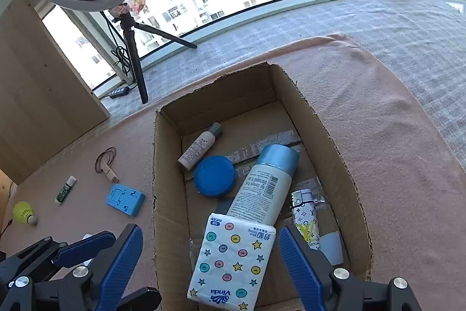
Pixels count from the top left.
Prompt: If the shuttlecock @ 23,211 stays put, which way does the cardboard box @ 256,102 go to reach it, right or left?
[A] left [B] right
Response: [A] left

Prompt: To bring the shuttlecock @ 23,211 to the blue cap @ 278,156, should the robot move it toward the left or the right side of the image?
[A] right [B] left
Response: [A] right

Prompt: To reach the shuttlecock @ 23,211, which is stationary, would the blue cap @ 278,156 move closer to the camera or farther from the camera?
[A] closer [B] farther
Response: [B] farther

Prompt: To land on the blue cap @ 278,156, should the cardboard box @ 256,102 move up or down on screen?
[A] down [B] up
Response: [A] down

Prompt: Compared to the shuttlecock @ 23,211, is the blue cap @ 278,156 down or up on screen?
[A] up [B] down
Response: [A] up

